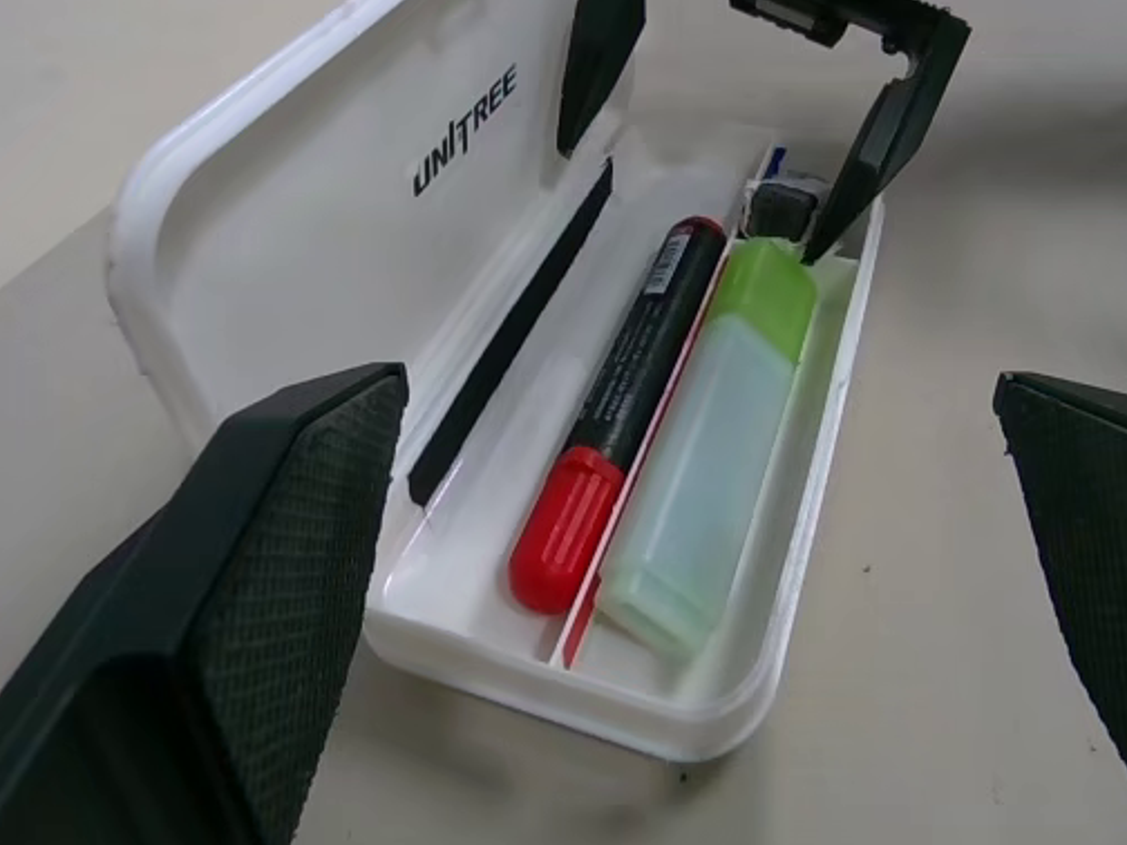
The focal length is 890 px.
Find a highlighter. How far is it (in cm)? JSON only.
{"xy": [721, 452], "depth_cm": 19.3}
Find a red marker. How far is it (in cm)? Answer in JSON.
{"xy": [627, 407], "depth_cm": 20.1}
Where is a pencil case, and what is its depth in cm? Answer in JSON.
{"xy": [336, 184], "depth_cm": 15.7}
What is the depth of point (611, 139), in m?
0.29
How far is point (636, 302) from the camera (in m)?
0.23
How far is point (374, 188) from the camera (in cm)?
17.0
